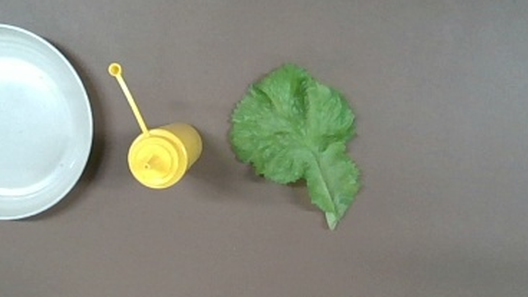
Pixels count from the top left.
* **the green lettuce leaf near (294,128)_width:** 14.4 cm
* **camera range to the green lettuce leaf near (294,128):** 56.0 cm
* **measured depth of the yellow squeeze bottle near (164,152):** 43.2 cm
